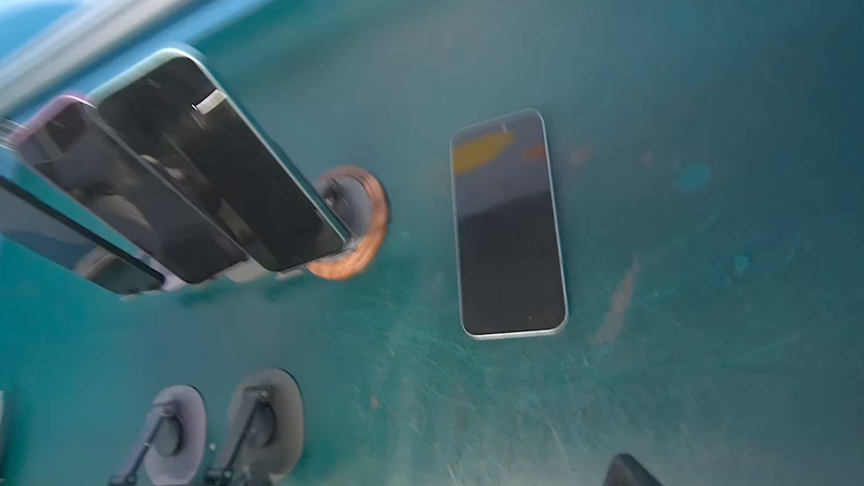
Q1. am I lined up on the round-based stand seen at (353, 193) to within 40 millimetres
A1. No.

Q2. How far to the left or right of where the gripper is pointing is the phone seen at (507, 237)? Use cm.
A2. 5.5 centimetres right.

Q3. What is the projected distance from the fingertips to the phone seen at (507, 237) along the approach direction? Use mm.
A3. Approximately 185 millimetres.

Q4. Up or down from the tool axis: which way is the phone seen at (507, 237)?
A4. Down.

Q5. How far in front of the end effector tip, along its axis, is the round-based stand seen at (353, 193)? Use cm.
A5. Approximately 25.4 centimetres.

